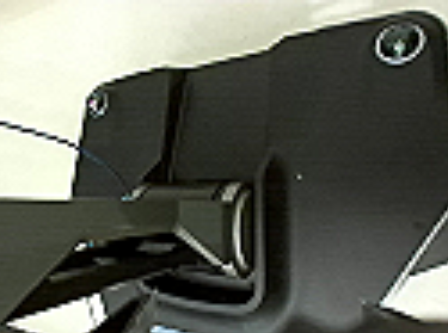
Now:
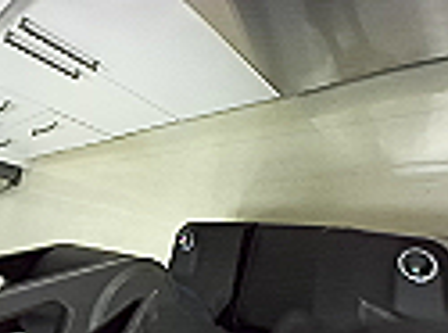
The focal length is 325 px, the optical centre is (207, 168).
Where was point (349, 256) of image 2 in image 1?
[310, 61]
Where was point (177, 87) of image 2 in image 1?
out of view
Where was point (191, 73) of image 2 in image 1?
out of view
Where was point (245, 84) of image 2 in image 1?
out of view
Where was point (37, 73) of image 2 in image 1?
out of view
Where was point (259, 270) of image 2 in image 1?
[196, 120]
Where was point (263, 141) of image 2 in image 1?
out of view
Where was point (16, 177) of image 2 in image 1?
out of view
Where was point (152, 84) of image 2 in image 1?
out of view
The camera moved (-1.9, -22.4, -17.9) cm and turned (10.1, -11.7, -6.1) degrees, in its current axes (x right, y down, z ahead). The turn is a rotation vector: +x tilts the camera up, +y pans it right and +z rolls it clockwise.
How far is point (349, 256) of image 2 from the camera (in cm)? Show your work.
Same point in image 1: (310, 61)
Lens distortion: small
With the camera's turn undone = (310, 61) rotated by (-10.1, 11.7, 6.1) degrees = (392, 130)
Shift in y = 130 - 256 = -126 px
Pixels from centre = 130 - 168 = -38 px
Depth = (focal length · move down - pixels from centre · move ahead) / shift = (325 · (-22.4) - (-38) · (-17.9)) / (-126) = (-7280 - 680.2) / (-126) = -7960.2 / (-126) = 63.2 cm
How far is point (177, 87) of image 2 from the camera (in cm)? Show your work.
Same point in image 1: out of view, so can't triangulate
Depth ≈ 110.1 cm
